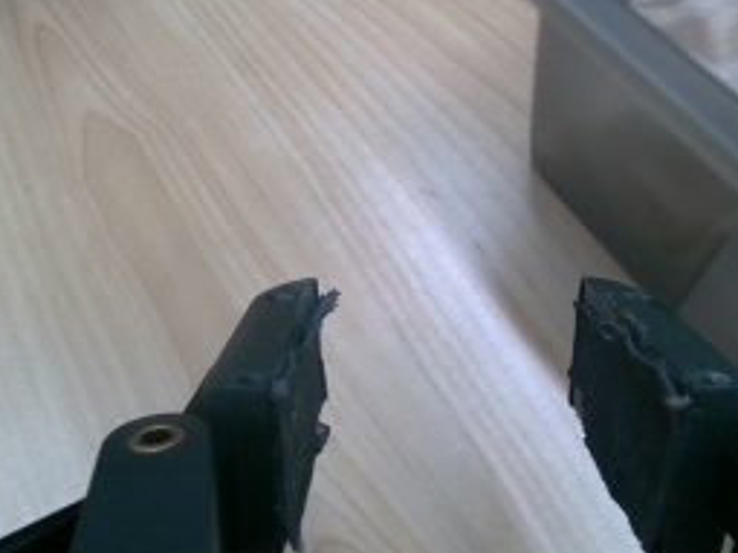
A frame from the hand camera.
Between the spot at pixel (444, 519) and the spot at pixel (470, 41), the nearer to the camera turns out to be the spot at pixel (444, 519).
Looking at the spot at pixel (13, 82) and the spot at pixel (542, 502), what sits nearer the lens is the spot at pixel (542, 502).
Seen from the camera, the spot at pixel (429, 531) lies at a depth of 151 mm.
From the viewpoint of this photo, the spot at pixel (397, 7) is 239 mm away.
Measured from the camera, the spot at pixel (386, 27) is 234 mm away.
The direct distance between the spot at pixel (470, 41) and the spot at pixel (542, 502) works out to 158 mm.
